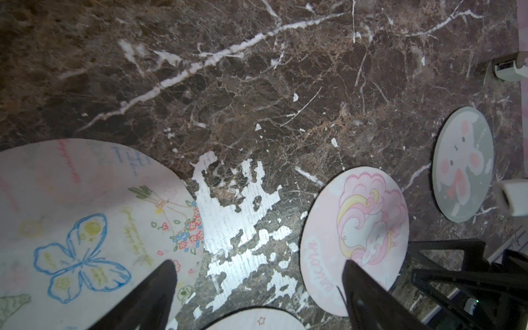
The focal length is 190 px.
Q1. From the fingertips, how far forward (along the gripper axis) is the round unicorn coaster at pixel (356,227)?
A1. I'd say 112 millimetres.

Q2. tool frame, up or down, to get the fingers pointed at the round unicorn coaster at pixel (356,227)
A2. It's down.

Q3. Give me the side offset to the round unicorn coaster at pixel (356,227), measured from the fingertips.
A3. Approximately 122 millimetres to the right.

